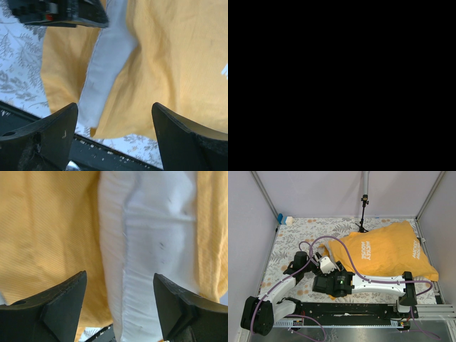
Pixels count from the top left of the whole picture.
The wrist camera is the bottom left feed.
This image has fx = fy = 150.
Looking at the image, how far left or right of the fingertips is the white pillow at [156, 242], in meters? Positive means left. -0.036
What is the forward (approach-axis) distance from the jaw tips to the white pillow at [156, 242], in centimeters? 3.0
